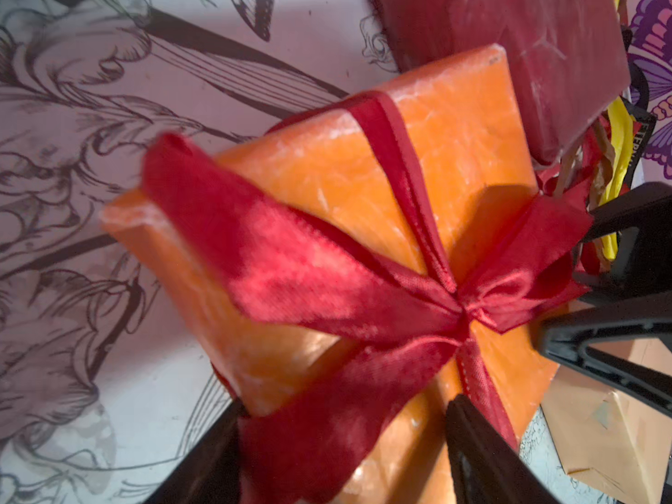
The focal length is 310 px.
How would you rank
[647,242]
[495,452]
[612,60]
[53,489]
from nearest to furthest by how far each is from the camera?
[495,452] < [53,489] < [647,242] < [612,60]

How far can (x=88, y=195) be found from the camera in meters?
0.115

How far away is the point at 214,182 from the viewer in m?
0.062

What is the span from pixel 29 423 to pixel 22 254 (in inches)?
2.02

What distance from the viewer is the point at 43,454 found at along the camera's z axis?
109 millimetres

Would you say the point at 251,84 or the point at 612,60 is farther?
the point at 612,60

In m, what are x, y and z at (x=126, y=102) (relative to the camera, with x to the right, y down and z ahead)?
(-0.080, -0.054, 0.121)

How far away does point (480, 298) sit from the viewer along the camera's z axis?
9.1cm

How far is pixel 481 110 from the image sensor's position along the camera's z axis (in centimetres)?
10.3

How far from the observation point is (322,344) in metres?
0.073

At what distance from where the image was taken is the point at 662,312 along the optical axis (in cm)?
9.8

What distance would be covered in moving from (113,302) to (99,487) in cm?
6.1

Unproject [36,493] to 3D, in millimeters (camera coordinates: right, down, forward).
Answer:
(-96, 73, 109)

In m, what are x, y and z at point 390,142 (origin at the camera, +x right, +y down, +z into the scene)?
(0.015, -0.028, 0.082)

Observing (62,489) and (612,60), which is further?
(612,60)

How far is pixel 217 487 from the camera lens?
73 millimetres

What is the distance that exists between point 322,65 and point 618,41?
0.201 meters

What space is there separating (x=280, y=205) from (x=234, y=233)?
11 mm

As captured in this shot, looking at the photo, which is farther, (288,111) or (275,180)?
(288,111)

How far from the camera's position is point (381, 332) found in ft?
0.252

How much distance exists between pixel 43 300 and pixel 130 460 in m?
0.062

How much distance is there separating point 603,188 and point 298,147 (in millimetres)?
393

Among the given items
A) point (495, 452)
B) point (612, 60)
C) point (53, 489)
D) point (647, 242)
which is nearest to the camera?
point (495, 452)
